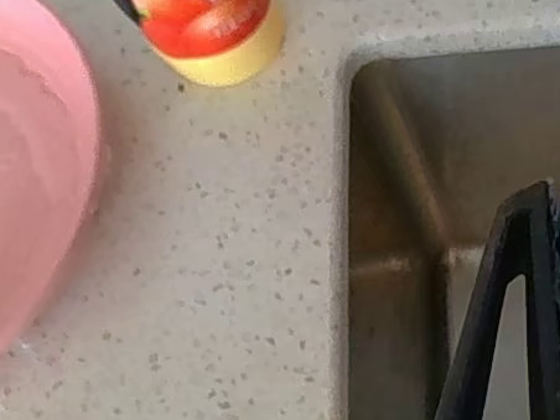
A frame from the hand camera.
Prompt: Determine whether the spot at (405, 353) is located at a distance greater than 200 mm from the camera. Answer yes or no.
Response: Yes

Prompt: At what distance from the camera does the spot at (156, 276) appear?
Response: It's 327 mm away.

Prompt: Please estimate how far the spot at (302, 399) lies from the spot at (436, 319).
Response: Around 236 mm.

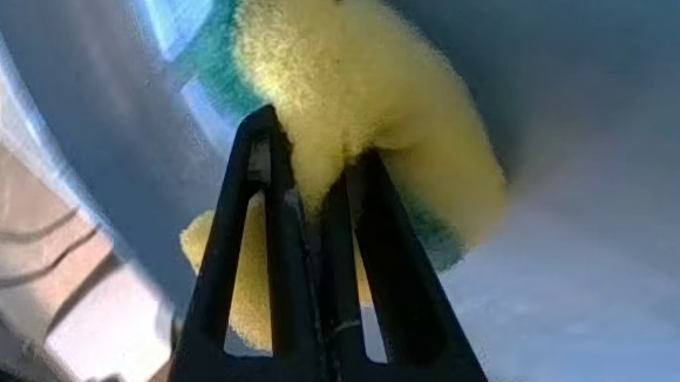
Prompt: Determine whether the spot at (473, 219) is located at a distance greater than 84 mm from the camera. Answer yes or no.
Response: Yes

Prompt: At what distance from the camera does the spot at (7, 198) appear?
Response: It's 1440 mm away.

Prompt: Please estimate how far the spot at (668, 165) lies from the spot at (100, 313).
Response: Around 1033 mm.

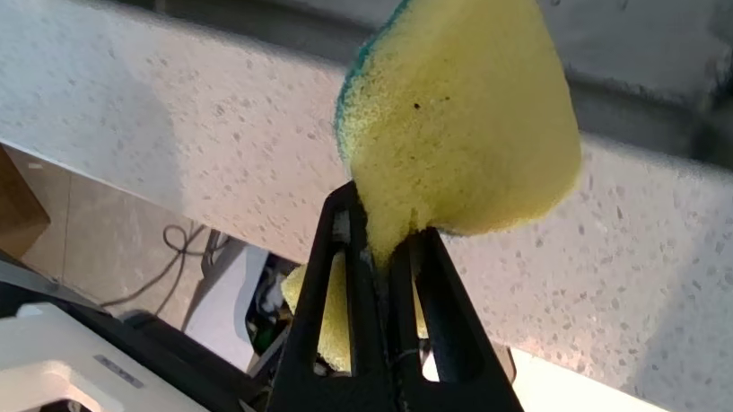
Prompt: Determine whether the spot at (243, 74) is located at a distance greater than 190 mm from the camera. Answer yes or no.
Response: Yes

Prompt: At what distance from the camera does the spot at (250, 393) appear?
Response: It's 460 mm away.

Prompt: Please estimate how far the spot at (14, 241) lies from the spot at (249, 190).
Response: Around 1521 mm.

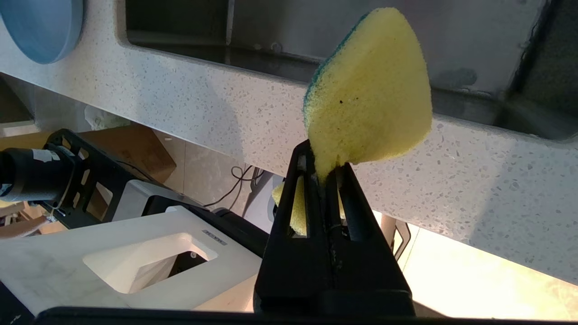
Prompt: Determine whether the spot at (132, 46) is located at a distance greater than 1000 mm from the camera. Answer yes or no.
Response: No

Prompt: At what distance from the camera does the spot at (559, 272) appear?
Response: It's 224 mm away.

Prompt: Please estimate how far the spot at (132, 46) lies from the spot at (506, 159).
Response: Around 442 mm.

